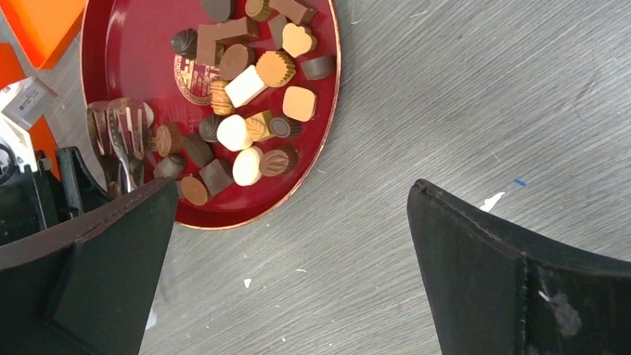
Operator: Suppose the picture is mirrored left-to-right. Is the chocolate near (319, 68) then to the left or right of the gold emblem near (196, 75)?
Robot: Left
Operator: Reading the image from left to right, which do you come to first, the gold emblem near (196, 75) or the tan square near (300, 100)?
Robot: The gold emblem
